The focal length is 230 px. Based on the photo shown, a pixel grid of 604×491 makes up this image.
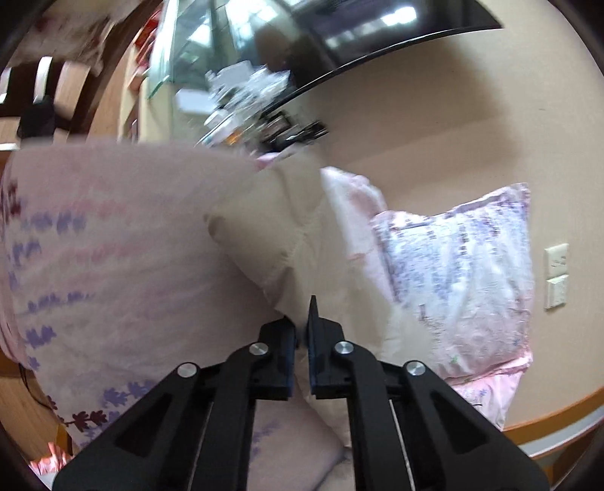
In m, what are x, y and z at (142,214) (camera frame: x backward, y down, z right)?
(-0.097, -0.018, -0.079)

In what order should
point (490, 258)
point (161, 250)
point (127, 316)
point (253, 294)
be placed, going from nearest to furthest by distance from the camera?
point (127, 316)
point (161, 250)
point (253, 294)
point (490, 258)

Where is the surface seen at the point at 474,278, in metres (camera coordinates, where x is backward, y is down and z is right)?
(-0.387, 0.060, 0.363)

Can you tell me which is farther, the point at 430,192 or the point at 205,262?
the point at 430,192

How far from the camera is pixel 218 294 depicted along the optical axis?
126 millimetres

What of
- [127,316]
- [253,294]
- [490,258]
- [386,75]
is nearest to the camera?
[127,316]

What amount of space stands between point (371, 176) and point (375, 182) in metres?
0.02

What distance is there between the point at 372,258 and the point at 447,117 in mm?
453

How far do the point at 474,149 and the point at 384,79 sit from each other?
30.2cm

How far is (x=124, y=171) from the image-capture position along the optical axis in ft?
0.29

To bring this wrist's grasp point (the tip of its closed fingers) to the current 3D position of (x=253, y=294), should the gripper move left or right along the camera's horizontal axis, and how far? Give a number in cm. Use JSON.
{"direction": "left", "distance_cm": 3.0}

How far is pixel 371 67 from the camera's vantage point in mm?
475

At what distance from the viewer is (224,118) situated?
41.8 centimetres

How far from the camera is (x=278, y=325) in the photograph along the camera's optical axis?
3.87 inches

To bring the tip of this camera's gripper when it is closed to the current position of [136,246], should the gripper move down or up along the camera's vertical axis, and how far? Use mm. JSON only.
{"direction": "up", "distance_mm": 36}

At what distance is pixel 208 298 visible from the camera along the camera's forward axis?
12.0 cm

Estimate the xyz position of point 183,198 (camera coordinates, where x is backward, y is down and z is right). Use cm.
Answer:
(-11.9, -2.9, -6.7)

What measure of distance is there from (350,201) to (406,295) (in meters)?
0.23

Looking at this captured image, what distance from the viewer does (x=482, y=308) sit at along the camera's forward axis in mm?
386

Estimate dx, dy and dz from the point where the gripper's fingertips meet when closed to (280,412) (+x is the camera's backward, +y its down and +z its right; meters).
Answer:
(-0.015, 0.088, -0.015)

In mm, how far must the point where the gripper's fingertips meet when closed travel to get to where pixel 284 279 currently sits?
34

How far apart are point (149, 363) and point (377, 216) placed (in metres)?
0.41

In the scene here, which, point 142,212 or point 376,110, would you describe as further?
point 376,110

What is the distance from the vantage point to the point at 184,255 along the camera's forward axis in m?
0.11

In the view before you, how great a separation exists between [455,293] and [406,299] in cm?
11.0

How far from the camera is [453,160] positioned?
0.47 meters

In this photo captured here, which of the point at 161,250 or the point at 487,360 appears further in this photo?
the point at 487,360
